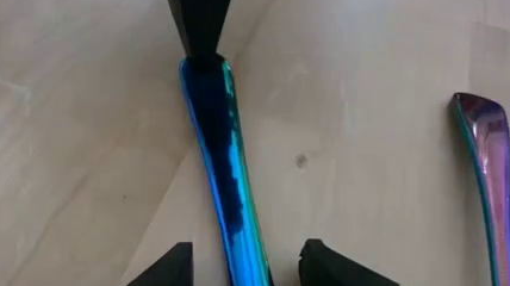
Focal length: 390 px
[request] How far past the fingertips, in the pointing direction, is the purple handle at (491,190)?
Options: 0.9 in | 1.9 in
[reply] 0.9 in
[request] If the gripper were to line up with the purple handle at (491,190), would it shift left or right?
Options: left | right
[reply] right
